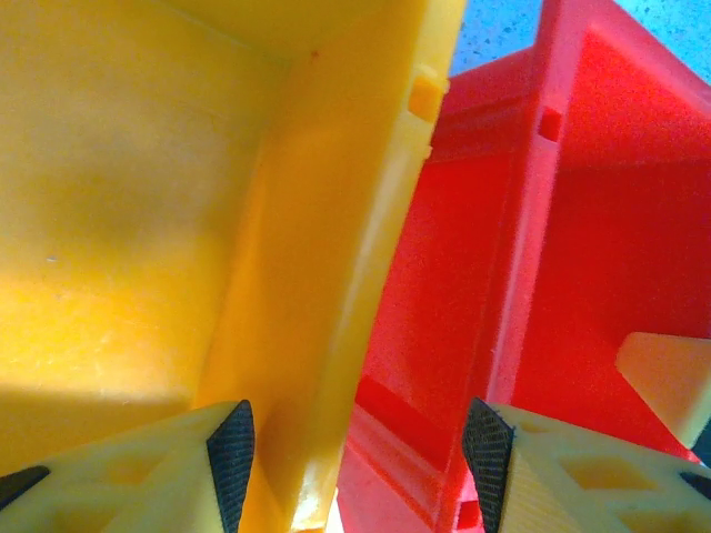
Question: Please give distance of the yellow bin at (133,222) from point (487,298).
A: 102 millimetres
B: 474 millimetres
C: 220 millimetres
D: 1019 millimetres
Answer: A

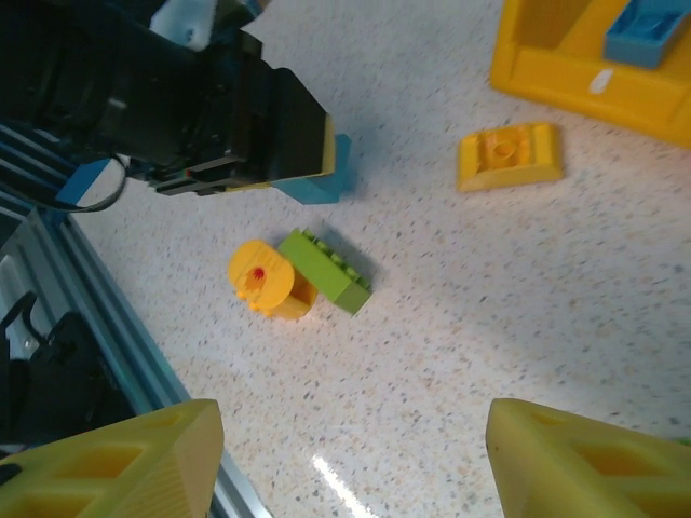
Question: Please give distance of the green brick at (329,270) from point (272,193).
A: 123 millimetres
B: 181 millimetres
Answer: A

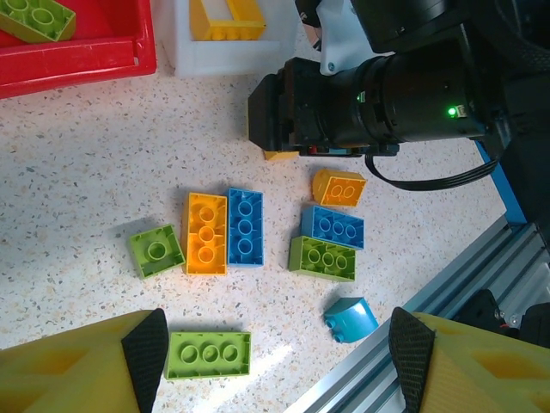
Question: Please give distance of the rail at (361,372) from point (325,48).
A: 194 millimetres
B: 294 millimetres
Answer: B

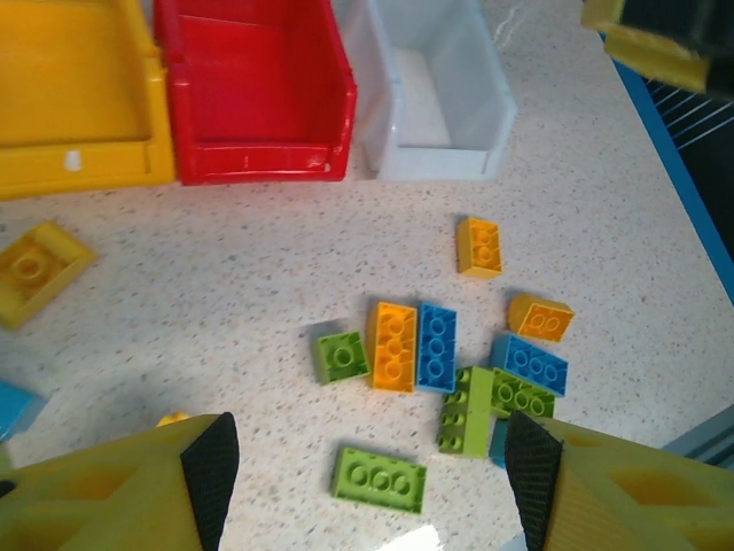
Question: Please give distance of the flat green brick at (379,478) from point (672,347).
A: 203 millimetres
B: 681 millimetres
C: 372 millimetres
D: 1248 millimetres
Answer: C

